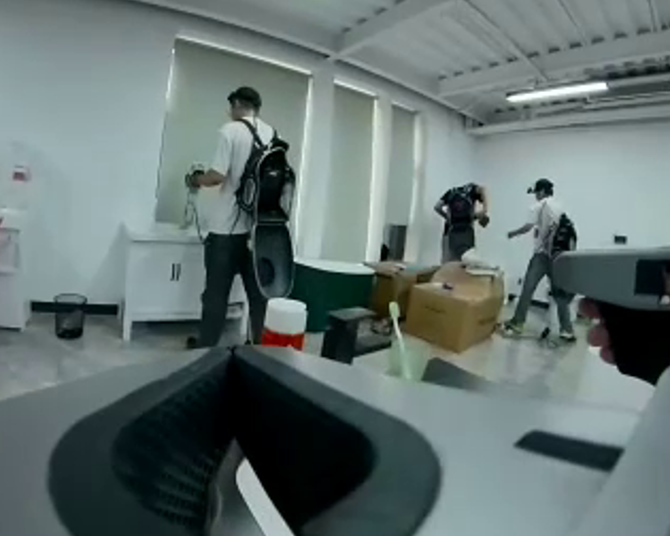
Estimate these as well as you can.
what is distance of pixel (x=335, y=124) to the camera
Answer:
The depth is 3.46 metres.
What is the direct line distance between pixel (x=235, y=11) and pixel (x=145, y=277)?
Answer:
~2.40 metres
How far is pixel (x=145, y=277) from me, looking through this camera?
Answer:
Around 1.95 metres.
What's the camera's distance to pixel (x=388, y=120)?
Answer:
The depth is 3.90 metres.
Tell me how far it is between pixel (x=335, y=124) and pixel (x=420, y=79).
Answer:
Somewhere around 1.39 metres.
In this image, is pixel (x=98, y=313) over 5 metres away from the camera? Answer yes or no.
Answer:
No
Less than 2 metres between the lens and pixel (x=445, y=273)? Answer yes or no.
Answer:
No
